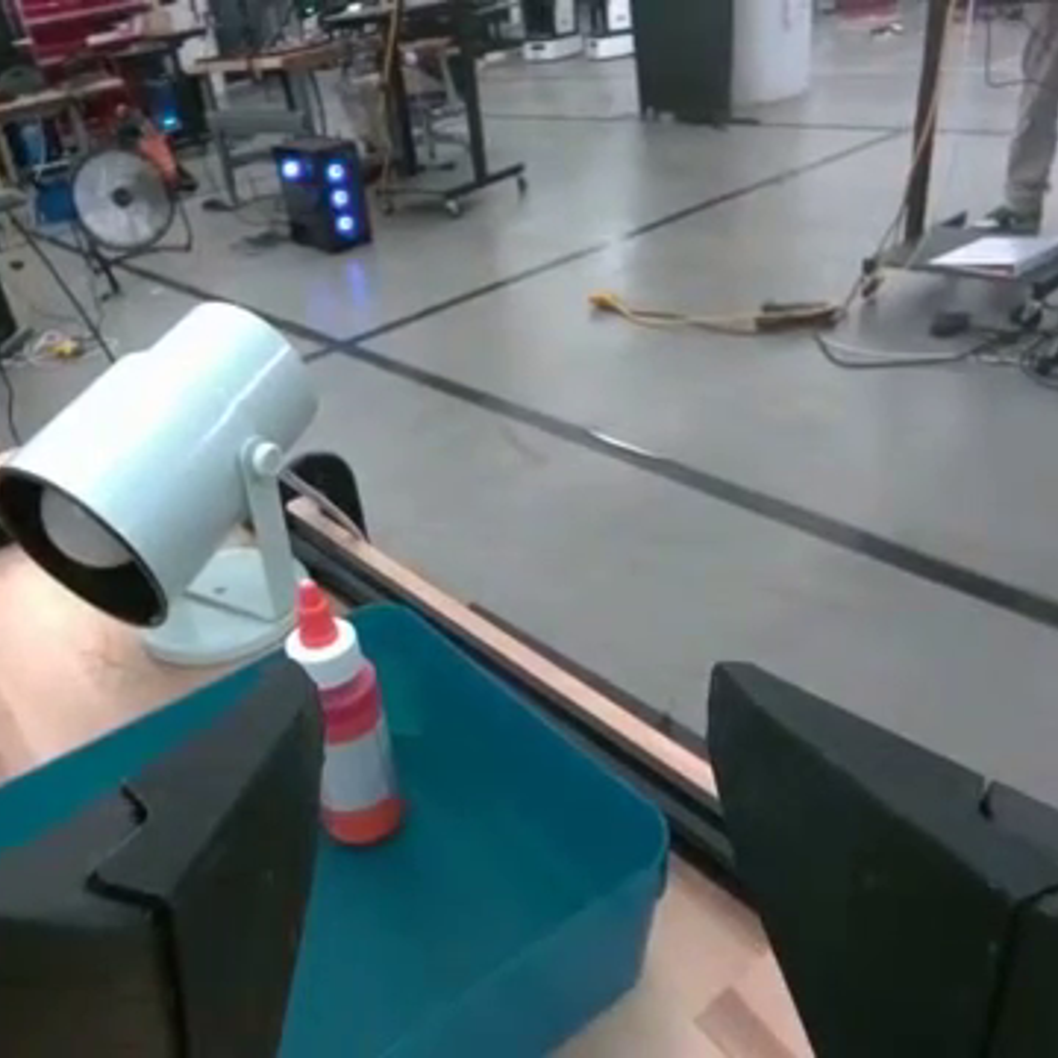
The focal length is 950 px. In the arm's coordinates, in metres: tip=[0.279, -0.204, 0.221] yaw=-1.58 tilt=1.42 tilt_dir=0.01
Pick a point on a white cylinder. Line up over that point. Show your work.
White cylinder: at (163, 474)
Where the gripper would land: below the picture
Offset right in the picture ≈ -0.149 m
Offset up in the picture ≈ 0.318 m
Picture right, in the arm's axes = (cos(yaw), sin(yaw)) = (cos(-1.58), sin(-1.58)) = (-0.009, -1.000)
Picture up, in the arm's axes = (-sin(yaw), cos(yaw)) = (1.000, -0.009)
Move = offset right × picture right + offset up × picture up = -0.149 × (-0.009, -1.000) + 0.318 × (1.000, -0.009) = (0.319, 0.146) m
Target = tip + move = (0.279, -0.204) + (0.319, 0.146) = (0.598, -0.058) m
Length of the move = √(0.319² + 0.146²) = 0.351 m
Lined up before moving (within 0.02 m)? 0.351 ≥ 0.02, so no
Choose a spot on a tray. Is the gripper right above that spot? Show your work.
Tray: at (483, 856)
Where the gripper would land: below the picture
Offset right in the picture ≈ -0.012 m
Offset up in the picture ≈ 0.185 m
Picture right, in the arm's axes = (cos(yaw), sin(yaw)) = (cos(-1.58), sin(-1.58)) = (-0.009, -1.000)
Picture up, in the arm's axes = (-sin(yaw), cos(yaw)) = (1.000, -0.009)
Move = offset right × picture right + offset up × picture up = -0.012 × (-0.009, -1.000) + 0.185 × (1.000, -0.009) = (0.185, 0.010) m
Target = tip + move = (0.279, -0.204) + (0.185, 0.010) = (0.464, -0.194) m
Length of the move = √(0.185² + 0.010²) = 0.185 m
Lined up (within 0.02 m)? 0.185 ≥ 0.02, so no
